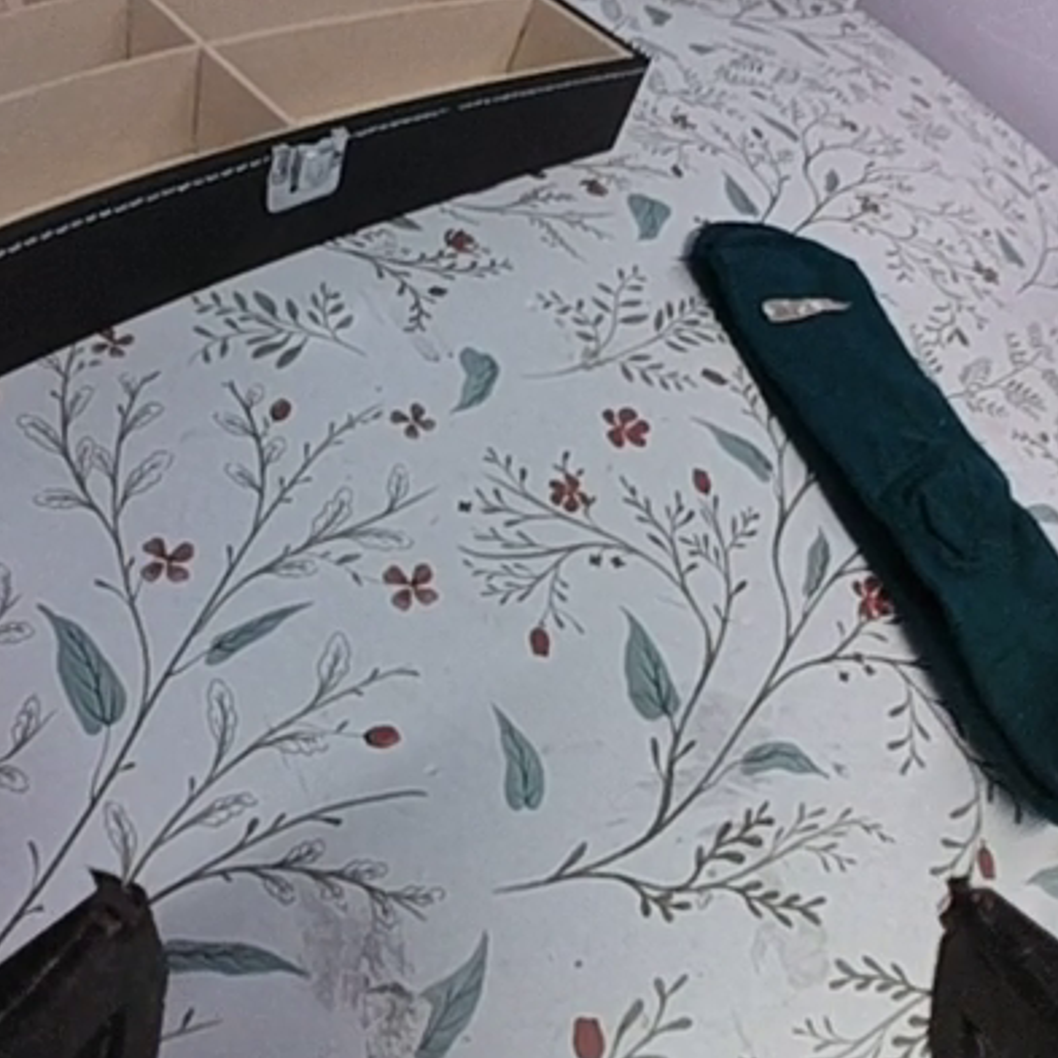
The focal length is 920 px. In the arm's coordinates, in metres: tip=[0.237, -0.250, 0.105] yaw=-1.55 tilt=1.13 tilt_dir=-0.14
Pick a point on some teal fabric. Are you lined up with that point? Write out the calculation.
Teal fabric: pixel (1000, 623)
Going straight down, the gripper lands at: (394, 1014)
Gap right in the picture ≈ 0.184 m
Gap up in the picture ≈ 0.115 m
Picture right, in the arm's axes = (cos(yaw), sin(yaw)) = (cos(-1.55), sin(-1.55)) = (0.021, -1.000)
Picture up, in the arm's axes = (-sin(yaw), cos(yaw)) = (1.000, 0.021)
Move = gap right * picture right + gap up * picture up = 0.184 * (0.021, -1.000) + 0.115 * (1.000, 0.021) = (0.119, -0.182) m
Target = tip + move = (0.237, -0.250) + (0.119, -0.182) = (0.356, -0.432) m
Distance to move = sqrt(0.119^2 + (-0.182)^2) = 0.217 m
Lined up (within 0.02 m)? 0.217 >= 0.02, so no
